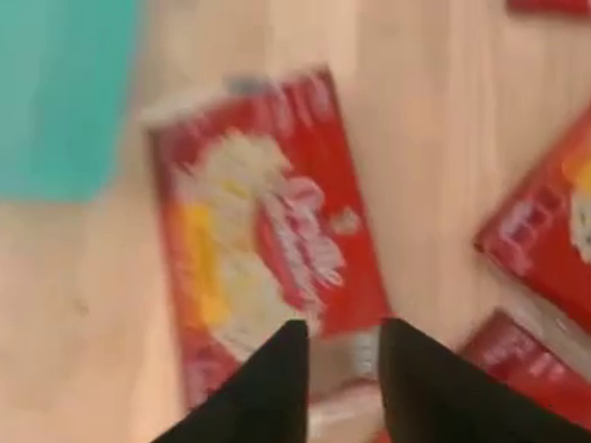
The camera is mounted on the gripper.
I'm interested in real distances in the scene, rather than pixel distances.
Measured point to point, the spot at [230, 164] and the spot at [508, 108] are 0.13 metres apart.
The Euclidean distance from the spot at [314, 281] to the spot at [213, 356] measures 0.06 metres.
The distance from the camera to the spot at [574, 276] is 0.22 metres.
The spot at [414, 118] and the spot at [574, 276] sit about 0.10 metres from each other.
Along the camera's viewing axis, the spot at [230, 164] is 0.26 metres out.
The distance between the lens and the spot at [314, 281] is 0.24 metres.
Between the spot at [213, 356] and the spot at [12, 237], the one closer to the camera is the spot at [213, 356].
